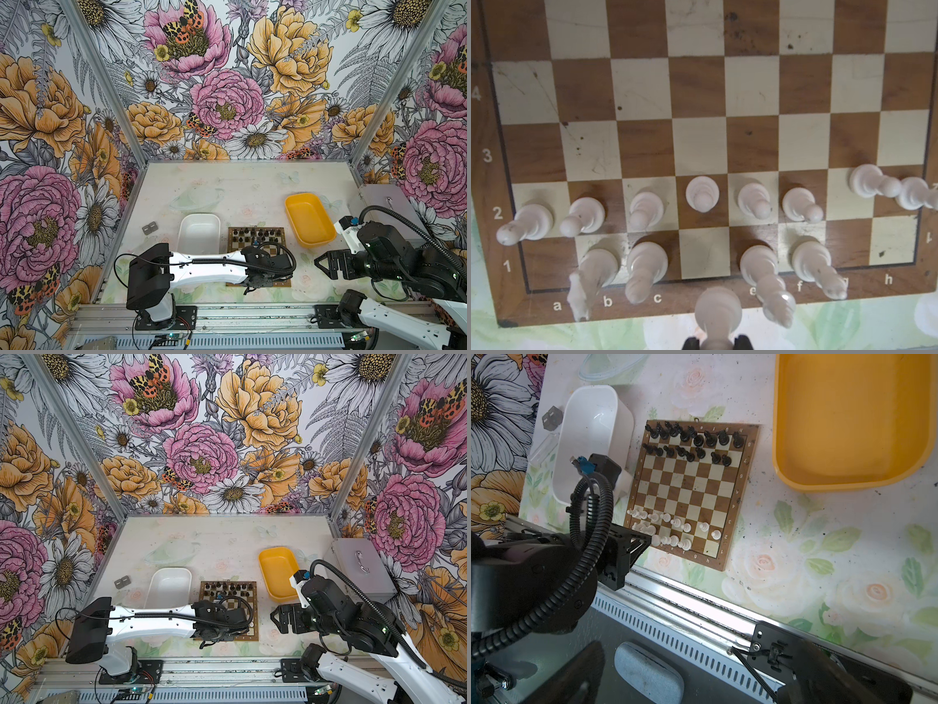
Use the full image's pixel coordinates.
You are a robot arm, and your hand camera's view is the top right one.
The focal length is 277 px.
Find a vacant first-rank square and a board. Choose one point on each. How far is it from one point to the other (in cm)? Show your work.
Vacant first-rank square: at (703, 253), depth ≈ 14.2 cm
Board: at (474, 129), depth ≈ 12.5 cm
Gap across the image ≈ 11.6 cm
Depth gap = 14.2 - 12.5 = 1.7 cm
Distance = √(gap across the image² + depth gap²) = √(11.6² + 1.7²) = 11.7 cm
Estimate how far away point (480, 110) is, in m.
0.124
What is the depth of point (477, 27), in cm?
11.8
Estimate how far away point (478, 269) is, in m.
0.153
